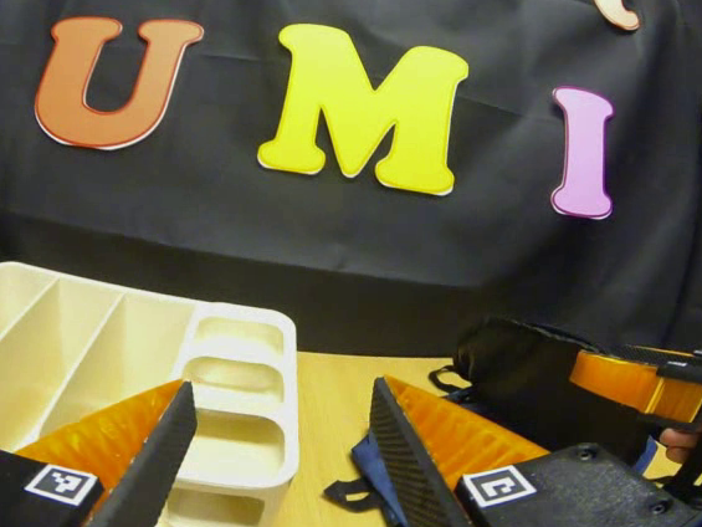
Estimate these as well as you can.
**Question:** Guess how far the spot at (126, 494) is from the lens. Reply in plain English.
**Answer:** The camera is separated from the spot at (126, 494) by 6.6cm.

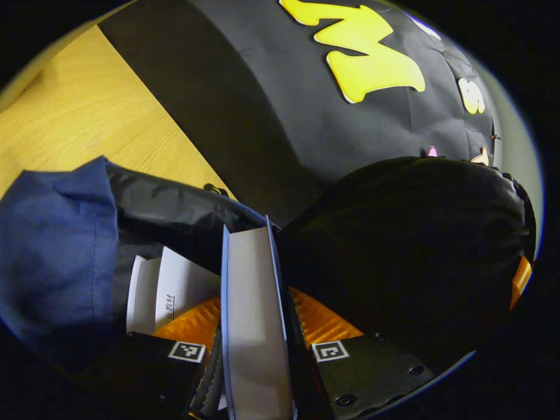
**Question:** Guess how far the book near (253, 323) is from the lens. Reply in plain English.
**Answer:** The camera is separated from the book near (253, 323) by 9.6cm.

